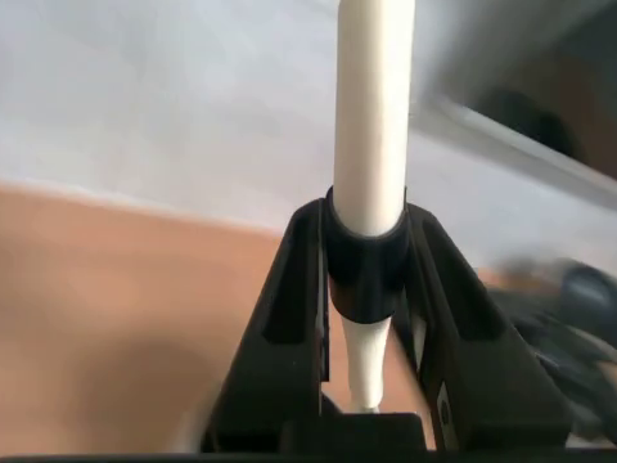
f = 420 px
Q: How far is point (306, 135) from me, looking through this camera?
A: approximately 73.9 centimeters
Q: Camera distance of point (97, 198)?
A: approximately 68.7 centimeters
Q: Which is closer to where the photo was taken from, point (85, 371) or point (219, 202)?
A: point (85, 371)
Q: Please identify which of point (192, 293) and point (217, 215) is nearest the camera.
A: point (192, 293)
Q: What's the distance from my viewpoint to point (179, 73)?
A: approximately 61.3 centimeters
